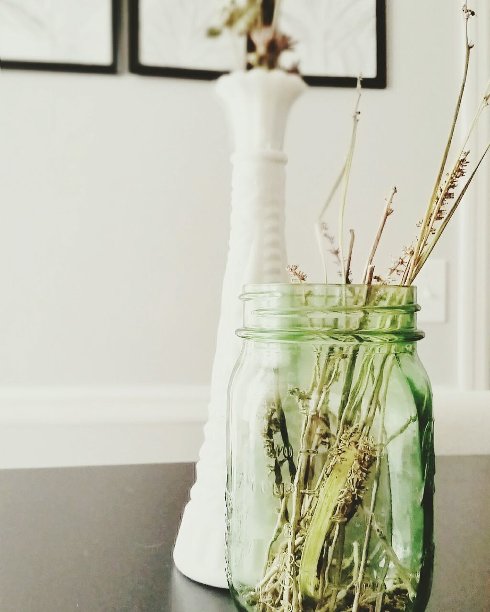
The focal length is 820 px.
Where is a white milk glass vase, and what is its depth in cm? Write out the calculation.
Location: (243, 267)
Edge pixels: (199, 579), (269, 72)
Span in the image = √((269 - 199)² + (579 - 72)²) = 512 px
Real span ≈ 24.4 cm
Depth = focal length × real span / span in the image = 820 × 24.4 / 512 = 39.1 cm
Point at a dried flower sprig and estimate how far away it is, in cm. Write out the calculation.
Location: (346, 179)
Edge pixels: (344, 282), (359, 76)
Span in the image = √((359 - 344)² + (282 - 76)²) = 207 px
Real span ≈ 8.8 cm
Depth = focal length × real span / span in the image = 820 × 8.8 / 207 = 34.9 cm
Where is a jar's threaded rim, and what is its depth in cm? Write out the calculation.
Location: (330, 312)
Edge pixels: (244, 310), (415, 314)
Span in the image = √((415 - 244)² + (314 - 310)²) = 171 px
Real span ≈ 6.9 cm
Depth = focal length × real span / span in the image = 820 × 6.9 / 171 = 33.1 cm
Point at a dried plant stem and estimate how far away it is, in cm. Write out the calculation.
Location: (446, 154)
Edge pixels: (409, 277), (465, 0)
Span in the image = √((465 - 409)² + (277 - 0)²) = 283 px
Real span ≈ 11.5 cm
Depth = focal length × real span / span in the image = 820 × 11.5 / 283 = 33.3 cm
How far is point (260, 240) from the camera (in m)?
0.387
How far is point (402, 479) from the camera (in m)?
0.338
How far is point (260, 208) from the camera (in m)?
0.388
